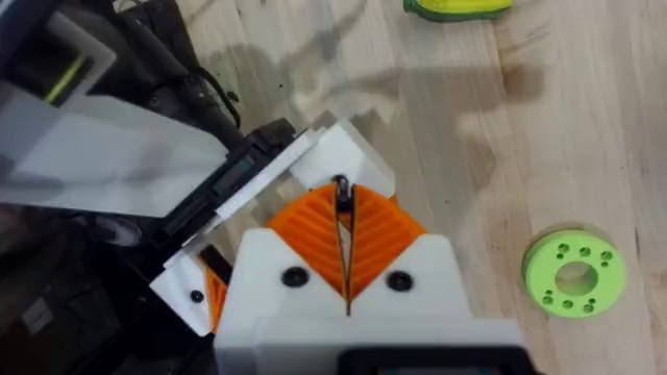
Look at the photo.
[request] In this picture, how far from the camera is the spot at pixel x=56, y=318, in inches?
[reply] Approx. 63.0 inches.
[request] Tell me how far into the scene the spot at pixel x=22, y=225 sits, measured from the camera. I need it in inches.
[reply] Approx. 38.6 inches.
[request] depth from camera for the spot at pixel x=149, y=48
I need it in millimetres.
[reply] Approx. 226 millimetres.
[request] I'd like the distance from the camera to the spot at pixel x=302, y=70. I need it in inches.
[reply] Approx. 15.2 inches.
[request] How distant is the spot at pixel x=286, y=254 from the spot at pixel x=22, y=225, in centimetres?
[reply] Approx. 116.3 centimetres.
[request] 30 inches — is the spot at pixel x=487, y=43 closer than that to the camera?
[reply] Yes.
